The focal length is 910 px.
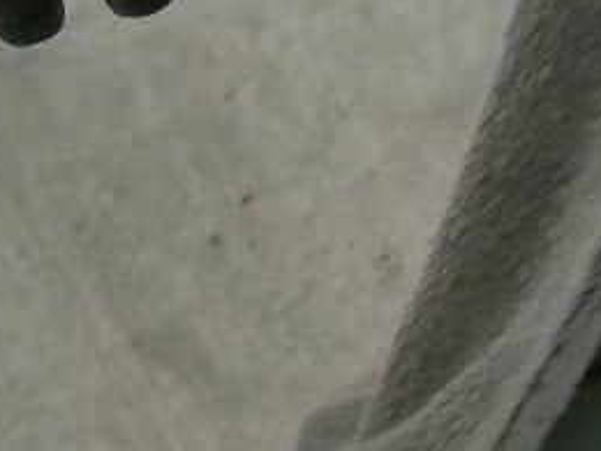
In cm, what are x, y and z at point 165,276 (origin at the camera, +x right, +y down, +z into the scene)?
(-9.2, 3.6, 64.1)

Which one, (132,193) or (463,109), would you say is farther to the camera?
(463,109)

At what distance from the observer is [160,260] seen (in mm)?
643

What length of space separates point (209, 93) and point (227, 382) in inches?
8.28

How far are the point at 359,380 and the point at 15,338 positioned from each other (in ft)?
0.799

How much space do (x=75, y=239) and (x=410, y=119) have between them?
0.935 feet

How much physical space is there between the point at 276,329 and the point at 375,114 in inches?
7.67

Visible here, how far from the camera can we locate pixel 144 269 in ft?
2.090

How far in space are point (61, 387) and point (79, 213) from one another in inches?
4.54

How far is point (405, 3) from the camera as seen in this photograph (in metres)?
0.766

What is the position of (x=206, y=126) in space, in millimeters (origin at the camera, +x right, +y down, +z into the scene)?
(-66, -71, 675)

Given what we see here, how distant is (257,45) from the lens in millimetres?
705

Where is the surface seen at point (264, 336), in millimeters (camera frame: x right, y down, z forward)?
(-25, 81, 660)

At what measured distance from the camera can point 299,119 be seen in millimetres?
706

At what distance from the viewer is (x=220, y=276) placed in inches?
25.84

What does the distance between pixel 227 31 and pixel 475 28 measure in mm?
227

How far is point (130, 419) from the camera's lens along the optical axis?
0.612 meters

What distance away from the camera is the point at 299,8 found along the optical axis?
726 millimetres

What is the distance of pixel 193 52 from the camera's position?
68.3cm
